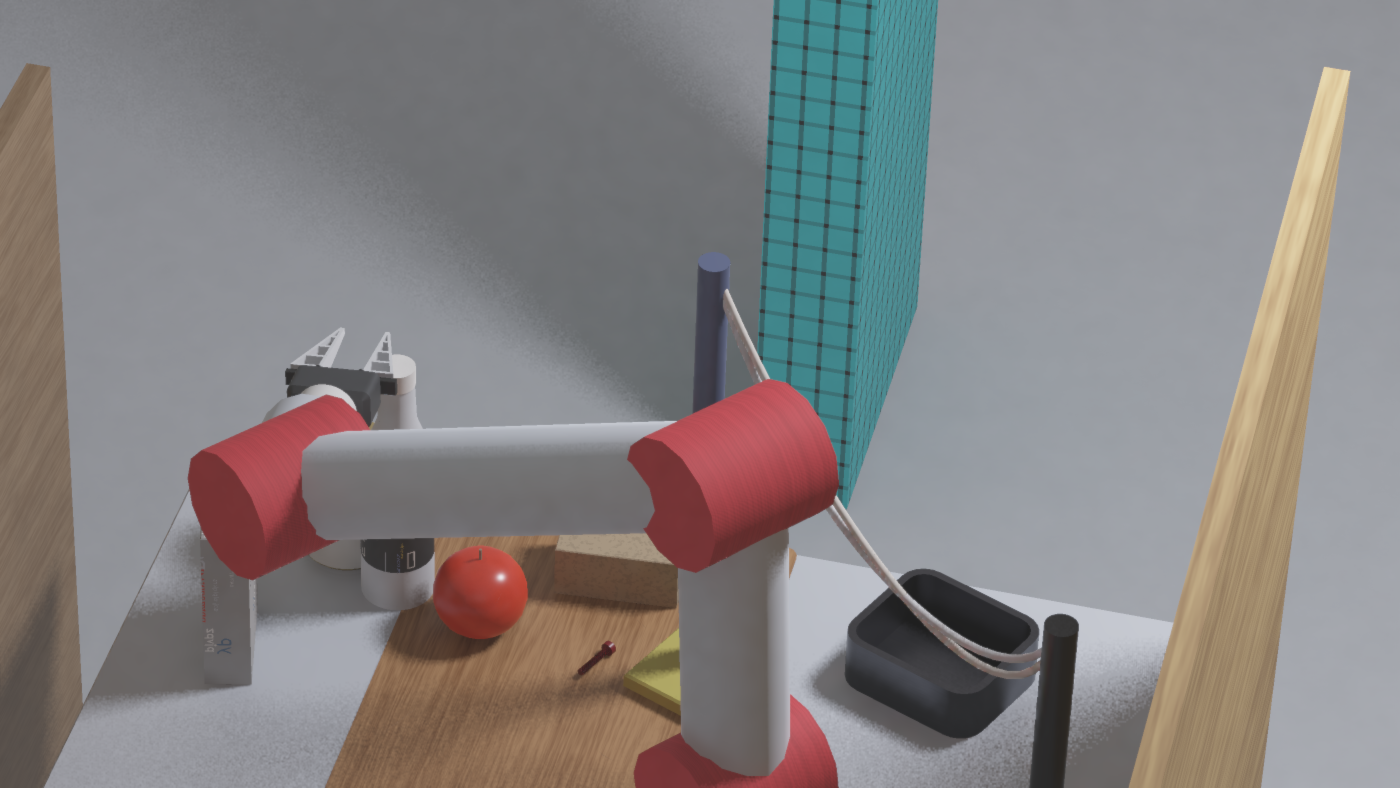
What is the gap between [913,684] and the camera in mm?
4562

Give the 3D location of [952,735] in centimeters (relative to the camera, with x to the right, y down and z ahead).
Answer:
(20.1, 27.2, 456.7)

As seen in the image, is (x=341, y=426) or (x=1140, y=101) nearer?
(x=341, y=426)

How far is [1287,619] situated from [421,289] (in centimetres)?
105.9

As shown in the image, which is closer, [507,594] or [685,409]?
[507,594]

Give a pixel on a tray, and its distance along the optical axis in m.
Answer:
[929, 668], 4.628 m

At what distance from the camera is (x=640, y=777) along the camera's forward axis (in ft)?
13.99

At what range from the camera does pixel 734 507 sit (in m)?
4.04

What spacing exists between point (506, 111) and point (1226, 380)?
0.93 metres

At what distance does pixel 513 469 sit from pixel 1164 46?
8.977 feet

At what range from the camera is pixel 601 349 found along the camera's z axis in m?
6.27

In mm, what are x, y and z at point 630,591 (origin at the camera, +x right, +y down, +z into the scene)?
(-57, 161, 4675)

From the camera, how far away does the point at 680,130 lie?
259.47 inches

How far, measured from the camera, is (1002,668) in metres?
4.56

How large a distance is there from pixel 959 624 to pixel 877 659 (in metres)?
0.11

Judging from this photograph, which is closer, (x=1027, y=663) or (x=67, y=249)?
(x=1027, y=663)

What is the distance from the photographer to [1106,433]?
618.5 centimetres

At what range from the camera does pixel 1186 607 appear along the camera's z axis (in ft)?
12.60
